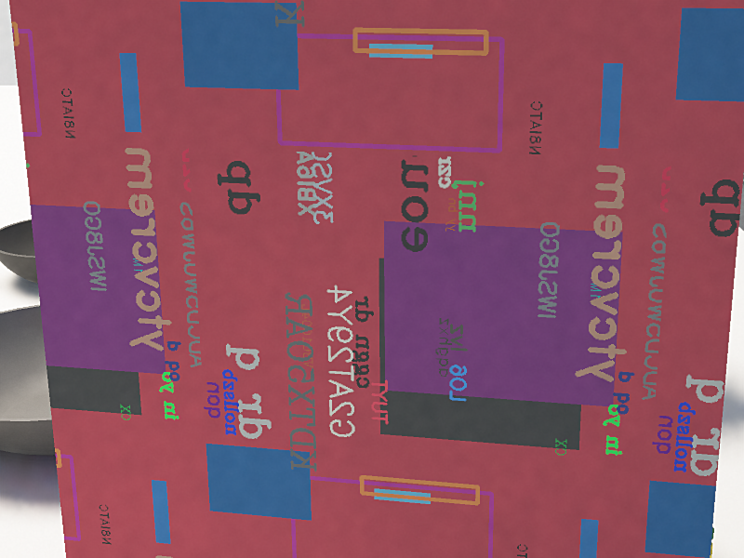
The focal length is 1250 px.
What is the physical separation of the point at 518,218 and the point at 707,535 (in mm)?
117

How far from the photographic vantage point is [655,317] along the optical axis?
0.371 m

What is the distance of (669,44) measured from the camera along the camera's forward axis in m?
0.346

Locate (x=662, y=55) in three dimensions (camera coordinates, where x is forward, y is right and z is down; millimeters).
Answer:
(347, 81, -62)

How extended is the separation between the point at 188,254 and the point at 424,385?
85mm

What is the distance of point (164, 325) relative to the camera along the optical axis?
405mm

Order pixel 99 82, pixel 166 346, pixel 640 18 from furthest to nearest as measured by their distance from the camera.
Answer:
pixel 166 346, pixel 99 82, pixel 640 18

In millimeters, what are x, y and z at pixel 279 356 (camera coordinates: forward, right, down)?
(401, -30, 25)

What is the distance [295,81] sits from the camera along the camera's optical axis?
37.0cm

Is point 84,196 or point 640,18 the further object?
point 84,196

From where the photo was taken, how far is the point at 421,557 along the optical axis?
414mm

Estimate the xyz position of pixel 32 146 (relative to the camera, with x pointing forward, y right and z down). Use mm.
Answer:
(394, -107, -42)

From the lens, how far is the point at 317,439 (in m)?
0.407

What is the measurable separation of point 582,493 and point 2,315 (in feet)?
1.475

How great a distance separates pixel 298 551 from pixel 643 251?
0.155 metres

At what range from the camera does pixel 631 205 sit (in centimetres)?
36.2

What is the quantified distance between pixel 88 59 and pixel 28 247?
1.963 ft

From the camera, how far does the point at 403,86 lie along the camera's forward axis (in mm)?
365

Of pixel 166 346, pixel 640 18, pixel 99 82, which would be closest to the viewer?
pixel 640 18

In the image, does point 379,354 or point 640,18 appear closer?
point 640,18

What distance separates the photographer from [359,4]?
1.179ft

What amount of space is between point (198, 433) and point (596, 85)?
17.3cm

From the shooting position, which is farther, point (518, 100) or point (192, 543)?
point (192, 543)
